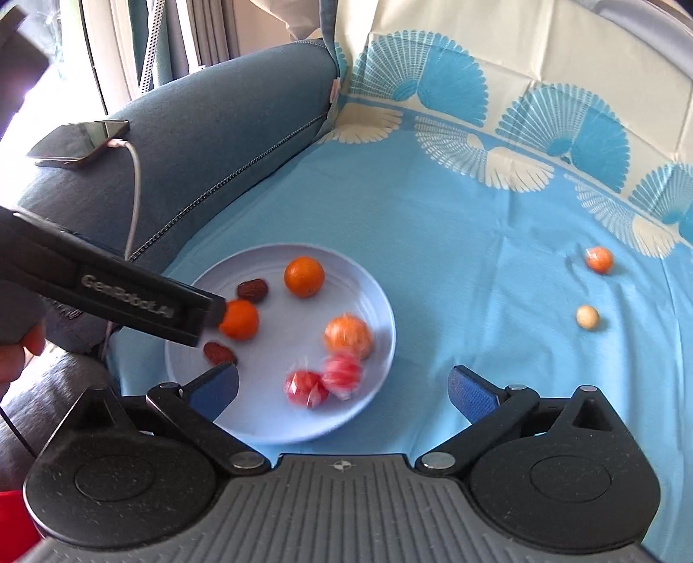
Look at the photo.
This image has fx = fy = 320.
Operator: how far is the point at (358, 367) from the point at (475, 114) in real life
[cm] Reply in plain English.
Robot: Somewhere around 51.4cm.
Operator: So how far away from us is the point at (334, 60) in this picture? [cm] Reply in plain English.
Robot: 51.9cm from the camera.
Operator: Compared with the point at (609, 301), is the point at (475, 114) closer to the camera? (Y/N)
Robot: N.
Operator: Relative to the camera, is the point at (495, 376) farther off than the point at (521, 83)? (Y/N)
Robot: N.
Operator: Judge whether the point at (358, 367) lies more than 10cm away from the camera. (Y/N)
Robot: Y.
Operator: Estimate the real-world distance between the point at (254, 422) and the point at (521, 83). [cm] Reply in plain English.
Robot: Best guess: 63.1cm.
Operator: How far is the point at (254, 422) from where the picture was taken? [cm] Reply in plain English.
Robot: Estimated at 23.3cm.
